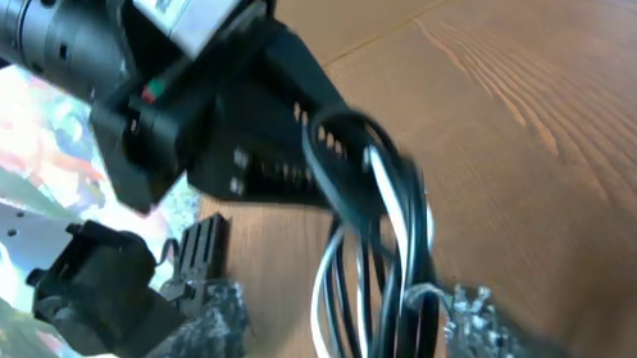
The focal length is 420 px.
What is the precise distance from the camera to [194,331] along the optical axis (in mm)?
78

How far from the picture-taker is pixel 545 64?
0.494 meters

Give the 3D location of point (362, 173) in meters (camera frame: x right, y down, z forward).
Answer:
(0.017, -0.002, 0.165)

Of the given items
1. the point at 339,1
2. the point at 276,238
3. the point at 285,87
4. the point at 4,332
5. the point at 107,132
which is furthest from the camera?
the point at 4,332

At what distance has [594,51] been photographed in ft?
1.522

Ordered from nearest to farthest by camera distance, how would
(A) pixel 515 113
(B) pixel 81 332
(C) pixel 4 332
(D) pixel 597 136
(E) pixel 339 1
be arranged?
(B) pixel 81 332
(D) pixel 597 136
(A) pixel 515 113
(E) pixel 339 1
(C) pixel 4 332

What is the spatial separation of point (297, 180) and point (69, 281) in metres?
0.247

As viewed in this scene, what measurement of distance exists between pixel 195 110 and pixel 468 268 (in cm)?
28.3

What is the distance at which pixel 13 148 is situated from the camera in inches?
35.65

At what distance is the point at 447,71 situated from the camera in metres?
0.594

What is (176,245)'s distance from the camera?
0.522m

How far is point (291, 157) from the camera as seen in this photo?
0.527 feet

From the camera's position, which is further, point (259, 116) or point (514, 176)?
point (514, 176)

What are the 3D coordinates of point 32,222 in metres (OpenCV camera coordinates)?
(-0.226, 0.035, 0.337)

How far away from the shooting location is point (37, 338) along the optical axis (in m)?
1.240

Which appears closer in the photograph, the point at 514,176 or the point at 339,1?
the point at 514,176

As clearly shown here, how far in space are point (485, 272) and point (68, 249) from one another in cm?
33.6

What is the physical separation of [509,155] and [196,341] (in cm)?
40.5

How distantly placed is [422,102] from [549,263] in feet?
1.014

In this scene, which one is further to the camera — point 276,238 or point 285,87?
point 276,238

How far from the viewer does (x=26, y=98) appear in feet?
2.779

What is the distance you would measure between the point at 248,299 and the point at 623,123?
0.411m

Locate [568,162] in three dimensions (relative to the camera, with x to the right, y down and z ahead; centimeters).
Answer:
(23.0, -1.5, 37.2)
